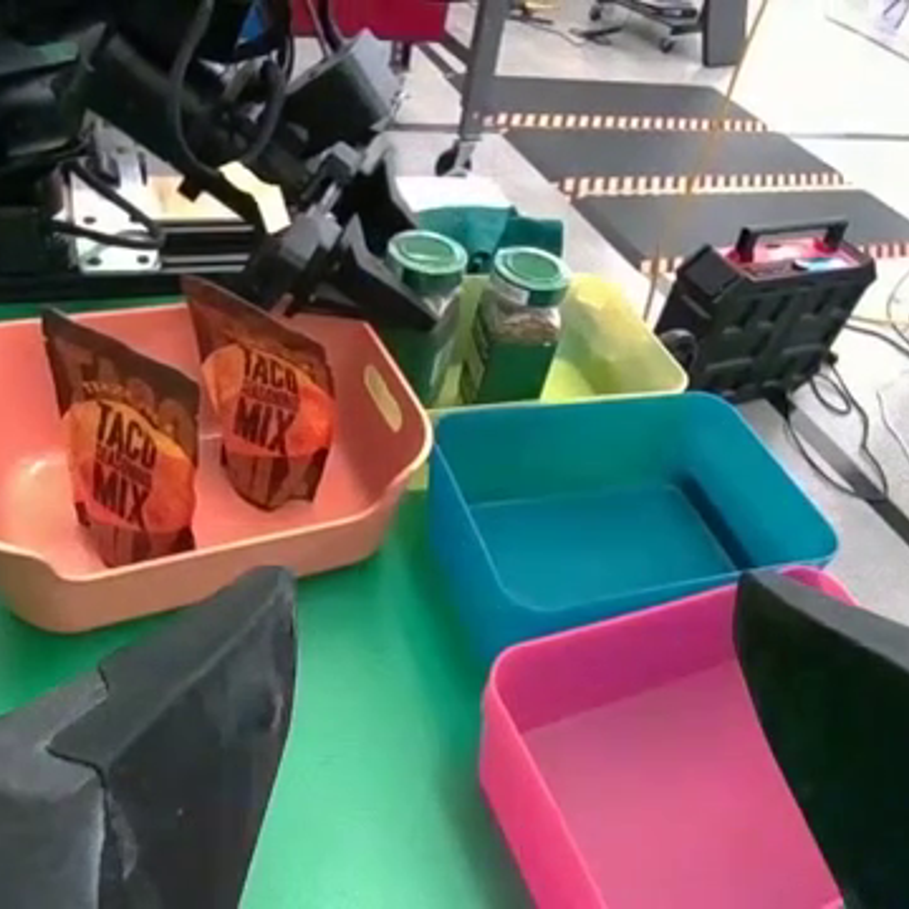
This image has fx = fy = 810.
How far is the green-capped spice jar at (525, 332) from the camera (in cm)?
48.2
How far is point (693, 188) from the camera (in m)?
3.44
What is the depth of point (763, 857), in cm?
35.7
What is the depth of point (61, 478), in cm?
43.5
